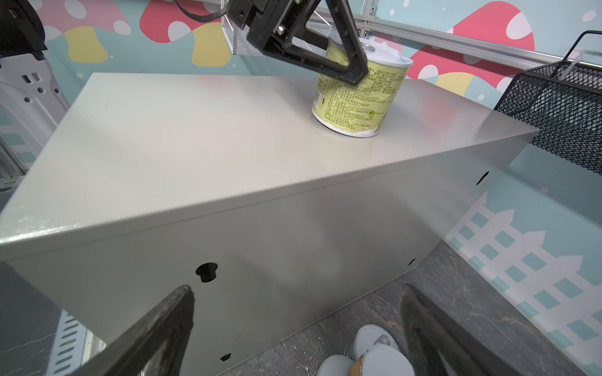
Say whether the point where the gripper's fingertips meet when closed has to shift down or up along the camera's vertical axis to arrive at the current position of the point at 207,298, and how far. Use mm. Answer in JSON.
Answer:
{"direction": "down", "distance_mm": 42}

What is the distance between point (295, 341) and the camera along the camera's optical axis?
37.1 centimetres

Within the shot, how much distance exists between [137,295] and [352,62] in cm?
21.1

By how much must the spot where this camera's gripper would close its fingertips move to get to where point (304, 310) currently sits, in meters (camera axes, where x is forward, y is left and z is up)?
(0.223, -0.015, -0.135)

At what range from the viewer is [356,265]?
0.30 metres

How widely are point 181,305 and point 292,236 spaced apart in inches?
3.95

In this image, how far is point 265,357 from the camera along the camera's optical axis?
349 mm

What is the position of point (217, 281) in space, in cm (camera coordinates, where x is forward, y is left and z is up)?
(16.6, 6.2, -7.6)

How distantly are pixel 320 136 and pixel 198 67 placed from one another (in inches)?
22.43

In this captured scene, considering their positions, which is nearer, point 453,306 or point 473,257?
point 453,306

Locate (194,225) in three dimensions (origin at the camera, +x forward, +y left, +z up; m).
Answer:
(0.120, 0.058, -0.025)

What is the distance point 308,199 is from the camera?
153mm

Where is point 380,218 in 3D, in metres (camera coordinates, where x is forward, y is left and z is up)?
(0.233, -0.093, -0.041)

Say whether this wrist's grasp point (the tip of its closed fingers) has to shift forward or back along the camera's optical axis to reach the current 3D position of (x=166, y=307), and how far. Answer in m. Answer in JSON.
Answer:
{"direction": "back", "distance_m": 0.017}

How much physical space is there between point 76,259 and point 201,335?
15.9 centimetres

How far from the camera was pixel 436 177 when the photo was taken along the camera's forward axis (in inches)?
9.20

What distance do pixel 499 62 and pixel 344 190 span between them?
53.6 centimetres

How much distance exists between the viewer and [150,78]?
228mm

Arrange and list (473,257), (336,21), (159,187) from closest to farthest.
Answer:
(159,187)
(336,21)
(473,257)

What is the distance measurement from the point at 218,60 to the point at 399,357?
0.73m

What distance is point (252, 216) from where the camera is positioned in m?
0.14

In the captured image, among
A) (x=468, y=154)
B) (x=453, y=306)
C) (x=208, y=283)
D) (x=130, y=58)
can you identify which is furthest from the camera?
(x=130, y=58)

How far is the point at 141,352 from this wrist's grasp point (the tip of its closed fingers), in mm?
55

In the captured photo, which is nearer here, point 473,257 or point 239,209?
point 239,209

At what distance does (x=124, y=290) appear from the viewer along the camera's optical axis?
0.417 ft

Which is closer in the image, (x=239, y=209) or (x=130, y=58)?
(x=239, y=209)

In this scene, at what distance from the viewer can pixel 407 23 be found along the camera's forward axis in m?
0.63
